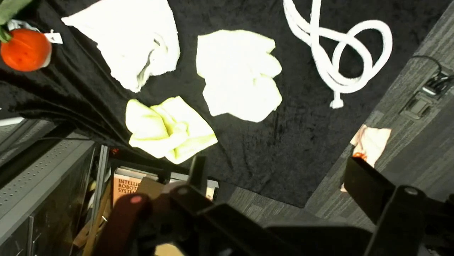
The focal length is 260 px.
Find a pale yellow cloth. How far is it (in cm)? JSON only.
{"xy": [238, 74], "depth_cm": 47.4}
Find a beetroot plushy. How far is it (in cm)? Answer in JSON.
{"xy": [26, 51], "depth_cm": 47.2}
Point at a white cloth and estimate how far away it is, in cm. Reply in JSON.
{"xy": [134, 39], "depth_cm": 47.9}
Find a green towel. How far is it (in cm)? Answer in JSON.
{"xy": [170, 131], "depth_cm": 55.8}
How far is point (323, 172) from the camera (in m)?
0.63
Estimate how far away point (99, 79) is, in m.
0.55
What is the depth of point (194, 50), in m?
0.51
